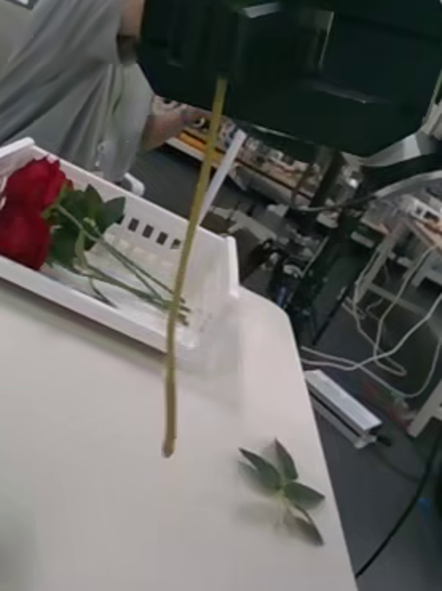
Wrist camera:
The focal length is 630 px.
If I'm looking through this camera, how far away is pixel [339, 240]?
~1.43 metres
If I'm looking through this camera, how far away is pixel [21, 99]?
~1.21 metres
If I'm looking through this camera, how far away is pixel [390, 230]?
~3.68 metres
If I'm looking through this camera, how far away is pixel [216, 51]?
~0.18 metres
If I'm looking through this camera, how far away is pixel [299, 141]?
~0.24 metres
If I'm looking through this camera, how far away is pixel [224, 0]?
~0.18 metres
